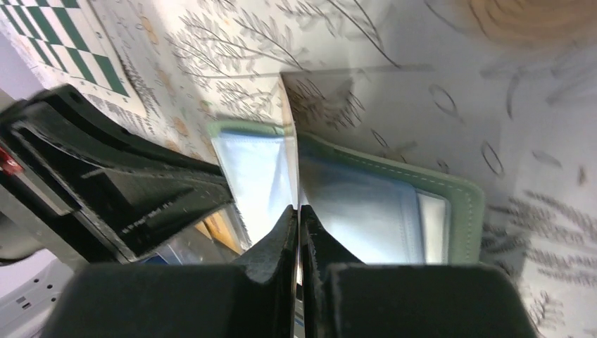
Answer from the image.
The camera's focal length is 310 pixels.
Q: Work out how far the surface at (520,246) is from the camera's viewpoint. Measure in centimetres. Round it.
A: ~11 cm
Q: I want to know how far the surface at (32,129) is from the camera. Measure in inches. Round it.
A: ~5 in
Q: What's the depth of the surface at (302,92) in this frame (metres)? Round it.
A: ~0.13 m
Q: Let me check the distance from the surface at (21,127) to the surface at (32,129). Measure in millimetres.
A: ~7 mm
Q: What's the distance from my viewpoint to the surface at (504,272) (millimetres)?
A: ~119 mm
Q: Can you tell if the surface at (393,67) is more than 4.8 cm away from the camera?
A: Yes
